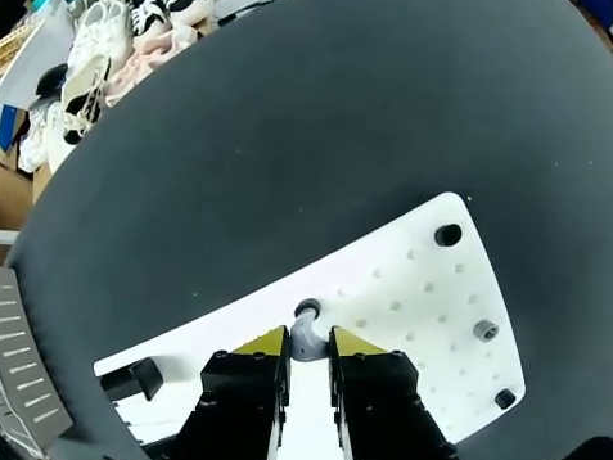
[request] Depth reading at the white board near (408, 291)? [cm] Just the number.
[reply] 13.0
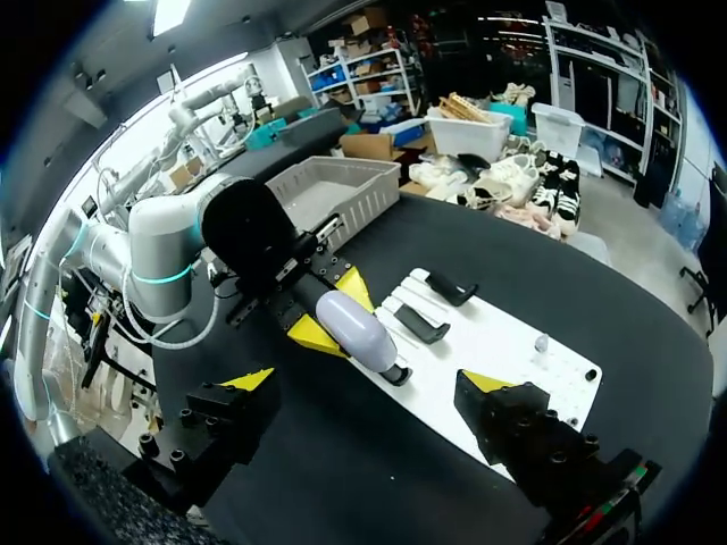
[request] Depth reading at the case near (353, 328)? [cm] Just the number.
[reply] 11.9
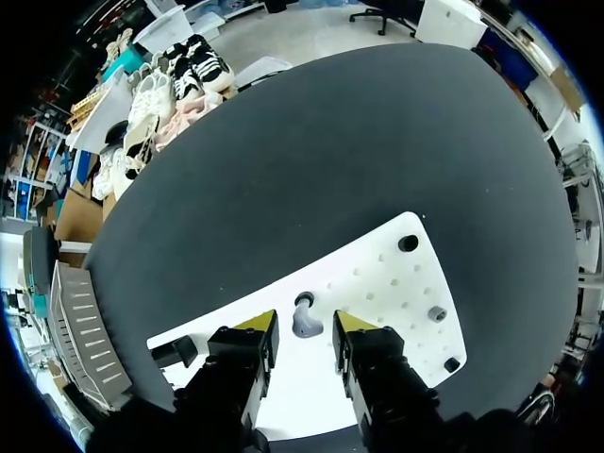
[request] Depth reading at the small grey earbud near (304, 326)? [cm] Just the number.
[reply] 10.0
